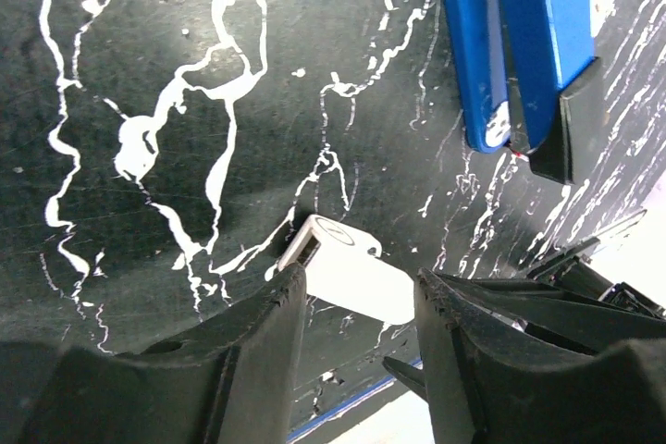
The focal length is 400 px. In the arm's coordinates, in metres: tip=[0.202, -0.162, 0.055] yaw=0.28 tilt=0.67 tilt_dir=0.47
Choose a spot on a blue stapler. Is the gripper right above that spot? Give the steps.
Blue stapler: at (525, 60)
Where the gripper would land: (317, 232)
Gap right in the picture: about 0.089 m
Gap up in the picture: about 0.056 m
Picture right, in the arm's axes = (cos(yaw), sin(yaw)) = (cos(0.28), sin(0.28)) = (0.961, 0.276)
Picture up, in the arm's axes = (-sin(yaw), cos(yaw)) = (-0.276, 0.961)
Move = gap right * picture right + gap up * picture up = 0.089 * (0.961, 0.276) + 0.056 * (-0.276, 0.961) = (0.070, 0.078) m
New position = tip + move = (0.202, -0.162) + (0.070, 0.078) = (0.272, -0.084) m
Distance to move = sqrt(0.070^2 + 0.078^2) = 0.105 m
Lined up (within 0.02 m)? 0.105 >= 0.02, so no
